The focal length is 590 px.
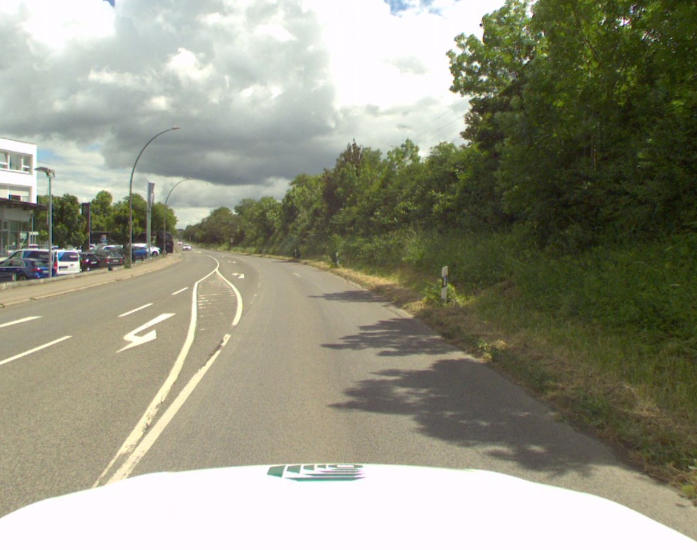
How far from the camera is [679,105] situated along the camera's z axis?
8.29 m

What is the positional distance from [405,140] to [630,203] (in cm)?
3012

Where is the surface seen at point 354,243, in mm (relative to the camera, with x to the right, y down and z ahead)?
(222, -1860, 34288)

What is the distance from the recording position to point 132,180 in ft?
132

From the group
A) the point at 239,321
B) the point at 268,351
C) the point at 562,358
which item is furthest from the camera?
the point at 239,321

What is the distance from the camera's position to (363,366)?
7.52 meters

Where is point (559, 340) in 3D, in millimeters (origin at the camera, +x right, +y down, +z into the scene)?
(2918, 881, 8549)

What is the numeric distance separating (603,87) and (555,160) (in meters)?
1.53

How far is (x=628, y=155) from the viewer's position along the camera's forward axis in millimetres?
9642

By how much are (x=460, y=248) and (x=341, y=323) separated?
756cm

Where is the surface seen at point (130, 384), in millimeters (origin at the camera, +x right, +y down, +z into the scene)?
(-2430, 1187, 6423)

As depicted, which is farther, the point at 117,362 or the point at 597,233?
the point at 597,233

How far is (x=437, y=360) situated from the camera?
7.90 meters

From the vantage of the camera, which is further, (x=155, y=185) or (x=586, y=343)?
(x=155, y=185)

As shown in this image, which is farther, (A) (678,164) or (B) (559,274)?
(B) (559,274)

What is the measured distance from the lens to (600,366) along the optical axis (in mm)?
6810

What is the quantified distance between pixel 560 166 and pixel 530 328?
12.4 feet

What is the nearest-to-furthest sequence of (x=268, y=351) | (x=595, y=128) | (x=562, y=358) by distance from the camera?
(x=562, y=358) < (x=268, y=351) < (x=595, y=128)

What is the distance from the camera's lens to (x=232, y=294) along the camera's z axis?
18652mm

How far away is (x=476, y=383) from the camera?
6.67m

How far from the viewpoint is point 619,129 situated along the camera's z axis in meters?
9.99

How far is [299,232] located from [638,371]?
58140 millimetres

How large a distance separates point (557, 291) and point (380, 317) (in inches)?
149
